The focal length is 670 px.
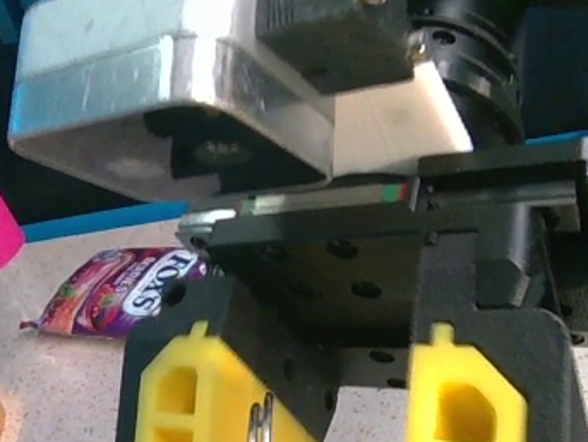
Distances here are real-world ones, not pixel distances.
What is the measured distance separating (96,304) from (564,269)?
1.556 feet

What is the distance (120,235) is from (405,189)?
63.3cm

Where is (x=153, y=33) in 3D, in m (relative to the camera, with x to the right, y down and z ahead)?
(-0.019, -0.025, 0.088)

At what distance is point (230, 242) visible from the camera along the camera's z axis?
0.479 ft

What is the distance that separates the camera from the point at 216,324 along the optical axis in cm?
14.1

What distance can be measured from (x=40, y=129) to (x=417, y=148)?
7.3 cm

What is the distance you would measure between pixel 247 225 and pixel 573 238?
0.218 ft

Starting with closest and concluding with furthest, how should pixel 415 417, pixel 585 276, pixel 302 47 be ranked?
pixel 302 47
pixel 415 417
pixel 585 276

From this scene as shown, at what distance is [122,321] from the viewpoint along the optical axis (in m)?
0.532

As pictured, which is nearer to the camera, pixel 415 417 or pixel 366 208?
pixel 415 417

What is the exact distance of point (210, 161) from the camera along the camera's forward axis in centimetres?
10.2

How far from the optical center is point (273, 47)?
9.1 centimetres

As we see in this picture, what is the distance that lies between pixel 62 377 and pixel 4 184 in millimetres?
398

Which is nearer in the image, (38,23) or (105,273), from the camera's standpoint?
(38,23)

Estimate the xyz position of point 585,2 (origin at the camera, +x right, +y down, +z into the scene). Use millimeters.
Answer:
(84, -63, 201)

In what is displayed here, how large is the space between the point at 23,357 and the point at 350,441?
31.8 centimetres

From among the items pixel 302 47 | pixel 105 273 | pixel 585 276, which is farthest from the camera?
pixel 105 273

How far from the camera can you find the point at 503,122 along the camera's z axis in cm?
17.2

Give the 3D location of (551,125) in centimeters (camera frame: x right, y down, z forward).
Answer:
(25.5, -9.4, 68.6)

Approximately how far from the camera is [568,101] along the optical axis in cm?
67.2

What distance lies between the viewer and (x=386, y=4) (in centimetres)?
9.3

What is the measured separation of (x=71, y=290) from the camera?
0.583 m
